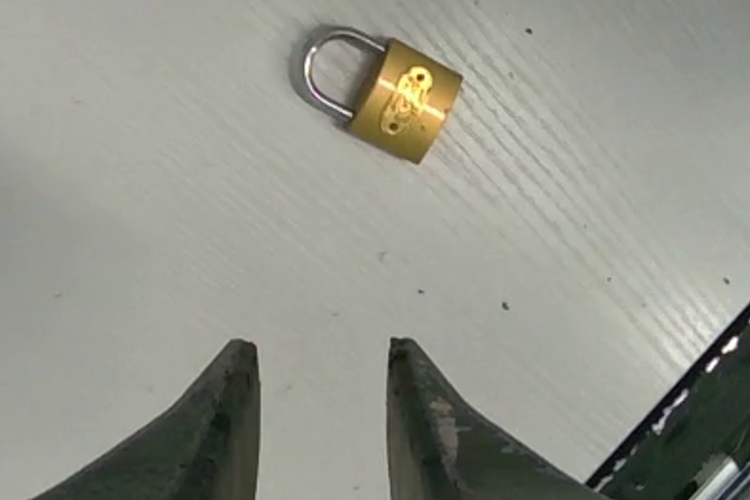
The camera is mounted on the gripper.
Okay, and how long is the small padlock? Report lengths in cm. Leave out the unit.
5.5
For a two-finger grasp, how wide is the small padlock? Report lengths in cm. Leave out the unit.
3.7
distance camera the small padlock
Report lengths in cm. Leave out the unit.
29.4
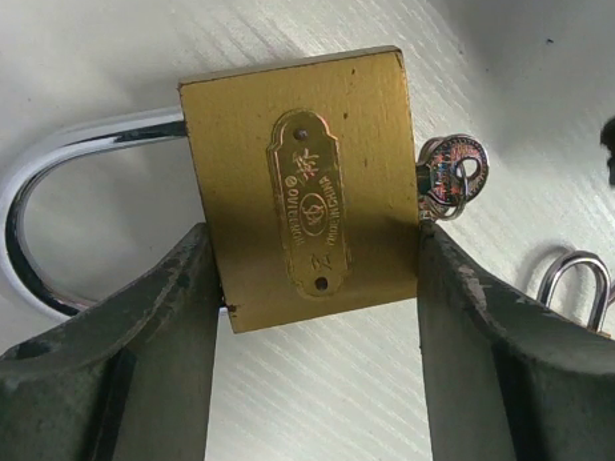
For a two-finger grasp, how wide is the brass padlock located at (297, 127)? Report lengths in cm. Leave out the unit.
4.9
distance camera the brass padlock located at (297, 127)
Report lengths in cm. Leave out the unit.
12.6
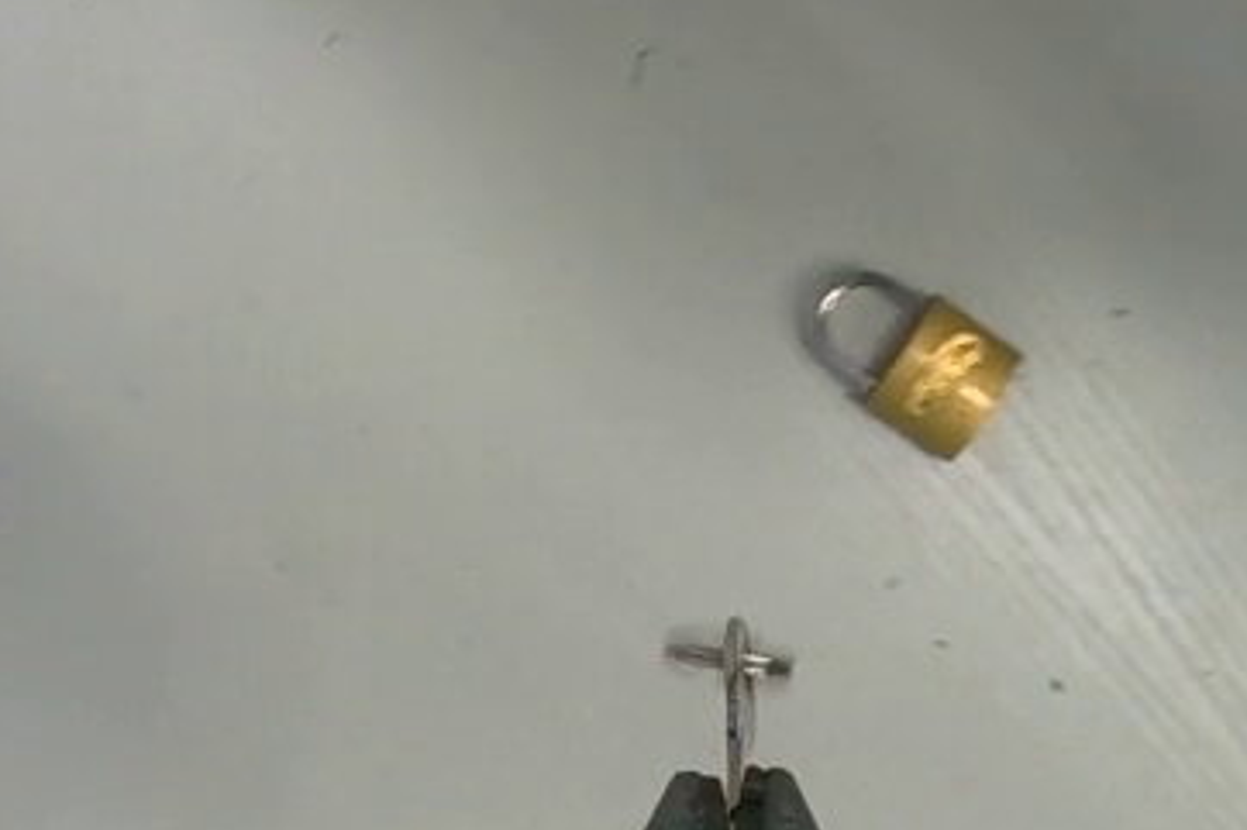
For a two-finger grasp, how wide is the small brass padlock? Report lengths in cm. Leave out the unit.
3.6
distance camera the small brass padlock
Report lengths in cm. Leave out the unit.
41.1
